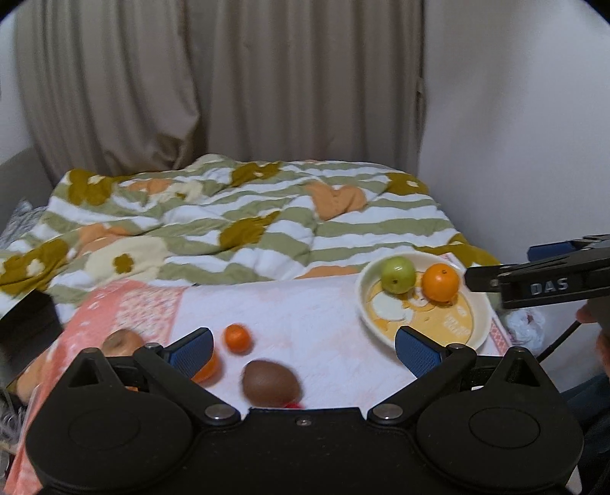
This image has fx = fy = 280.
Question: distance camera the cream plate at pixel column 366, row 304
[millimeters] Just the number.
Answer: 379

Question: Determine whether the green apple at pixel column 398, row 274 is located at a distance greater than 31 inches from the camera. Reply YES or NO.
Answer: NO

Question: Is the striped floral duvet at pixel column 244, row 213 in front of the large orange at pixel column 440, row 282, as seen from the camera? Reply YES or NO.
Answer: NO

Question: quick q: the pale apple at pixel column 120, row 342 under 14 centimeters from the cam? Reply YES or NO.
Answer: NO

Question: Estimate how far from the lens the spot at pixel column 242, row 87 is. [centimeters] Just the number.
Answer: 116

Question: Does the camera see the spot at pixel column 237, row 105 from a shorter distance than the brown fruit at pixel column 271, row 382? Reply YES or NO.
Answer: NO

